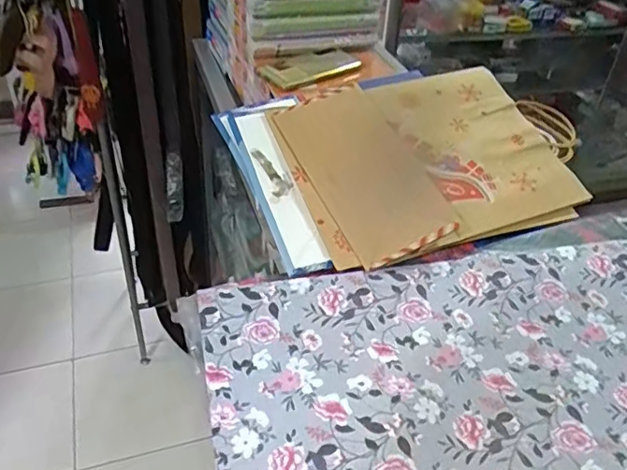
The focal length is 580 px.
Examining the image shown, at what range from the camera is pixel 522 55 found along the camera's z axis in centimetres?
210.6

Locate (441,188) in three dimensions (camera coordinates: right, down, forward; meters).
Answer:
(0.148, -0.054, 0.669)

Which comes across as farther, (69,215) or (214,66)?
(69,215)

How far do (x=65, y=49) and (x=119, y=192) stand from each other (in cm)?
51.0

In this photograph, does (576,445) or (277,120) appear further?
(277,120)

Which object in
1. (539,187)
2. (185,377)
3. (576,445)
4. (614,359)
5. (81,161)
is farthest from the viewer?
(81,161)

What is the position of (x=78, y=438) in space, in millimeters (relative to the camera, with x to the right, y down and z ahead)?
(-649, 561, 1589)

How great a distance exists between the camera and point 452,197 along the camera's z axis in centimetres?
66.7

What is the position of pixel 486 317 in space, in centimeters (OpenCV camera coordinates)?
(17.3, 8.3, 57.8)

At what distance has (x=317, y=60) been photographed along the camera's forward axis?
86.2 centimetres

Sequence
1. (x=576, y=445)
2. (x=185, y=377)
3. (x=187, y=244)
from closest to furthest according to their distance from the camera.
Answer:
(x=576, y=445) < (x=187, y=244) < (x=185, y=377)

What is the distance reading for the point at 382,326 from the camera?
1.844ft

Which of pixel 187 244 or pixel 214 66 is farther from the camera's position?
pixel 187 244

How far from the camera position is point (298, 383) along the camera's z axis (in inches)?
19.91

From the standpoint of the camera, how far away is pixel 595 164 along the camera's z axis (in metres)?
2.445

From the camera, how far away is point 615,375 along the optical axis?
0.528 meters

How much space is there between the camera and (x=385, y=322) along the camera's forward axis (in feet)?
1.856

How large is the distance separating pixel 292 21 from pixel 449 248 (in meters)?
0.441

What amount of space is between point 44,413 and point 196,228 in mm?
717

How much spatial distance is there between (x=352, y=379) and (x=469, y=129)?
0.399 meters

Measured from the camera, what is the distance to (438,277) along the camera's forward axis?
23.97 inches

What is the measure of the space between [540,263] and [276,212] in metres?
0.297

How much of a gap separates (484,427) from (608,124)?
2.212 meters
